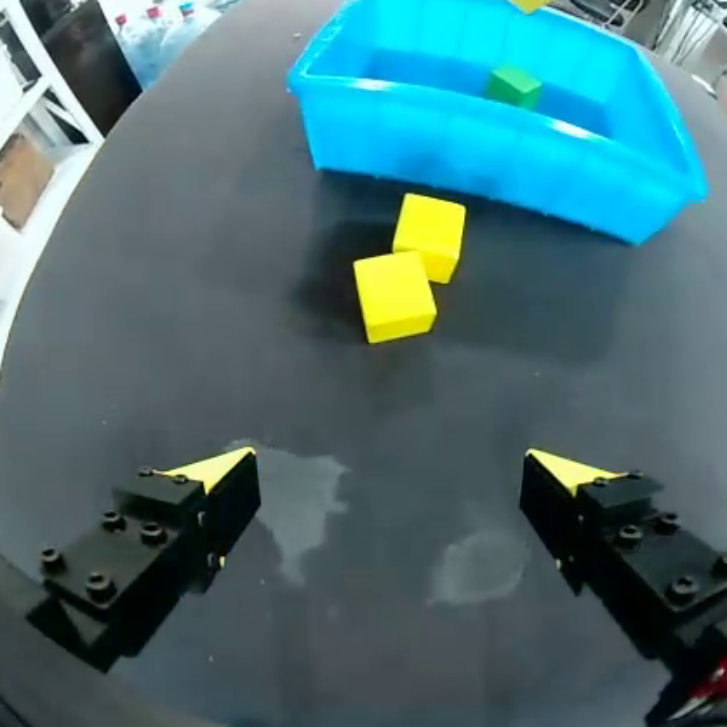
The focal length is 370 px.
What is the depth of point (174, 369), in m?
0.170
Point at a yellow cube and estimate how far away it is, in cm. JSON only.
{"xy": [393, 287], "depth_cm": 15.5}
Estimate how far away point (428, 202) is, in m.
0.169
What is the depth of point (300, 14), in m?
0.283
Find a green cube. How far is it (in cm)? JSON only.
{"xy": [513, 87], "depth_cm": 19.6}
